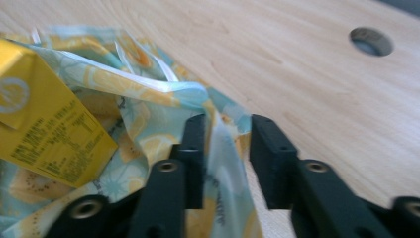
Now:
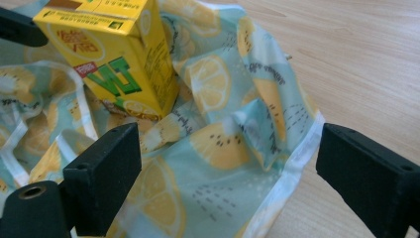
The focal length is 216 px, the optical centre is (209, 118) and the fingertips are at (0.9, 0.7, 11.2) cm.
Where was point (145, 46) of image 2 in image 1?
[11, 127]
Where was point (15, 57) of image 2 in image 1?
out of view
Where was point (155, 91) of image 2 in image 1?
[53, 168]
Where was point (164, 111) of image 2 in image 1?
[80, 181]
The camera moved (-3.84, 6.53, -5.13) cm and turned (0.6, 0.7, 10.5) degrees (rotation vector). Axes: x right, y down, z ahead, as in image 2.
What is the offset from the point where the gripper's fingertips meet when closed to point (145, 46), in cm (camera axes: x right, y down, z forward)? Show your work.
Same point in image 1: (11, 127)
Lens distortion: small
Without the rotation = (11, 127) rotated by (-0.6, -0.7, -10.5) degrees = (11, 166)
Shift in x = 11 - 145 = -134 px
Pixels from centre = 11 - 209 = -198 px
Depth = (focal length · move right - pixels from centre · move ahead) / shift = (216 · (-3.84) - (-198) · (-5.13)) / (-134) = (-829.44 - 1015.74) / (-134) = -1845.18 / (-134) = 13.8 cm
Right of the camera = (x - centre x) · depth / focal length = (145 - 209) · 13.8 / 216 = -4.1 cm
Down from the camera = (y - centre y) · depth / focal length = (46 - 118) · 13.8 / 216 = -4.6 cm
From the fingertips = (right, down, depth) - fingertips = (-4.1, -4.6, 13.8) - (0.9, 0.7, 11.2) = (-5.0, -5.3, 2.6) cm
Would the fingertips close on that exact spot? no
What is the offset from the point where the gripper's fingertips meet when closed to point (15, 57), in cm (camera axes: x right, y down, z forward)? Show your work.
Same point in image 1: out of view, so can't triangulate
Estimated depth ≈ 19.3 cm
Right of the camera ≈ -17.5 cm
Down from the camera ≈ -5.6 cm
From the fingertips = (right, down, depth) - fingertips = (-17.5, -5.6, 19.3) - (0.9, 0.7, 11.2) = (-18.4, -6.3, 8.1) cm
Would the fingertips close on that exact spot? no
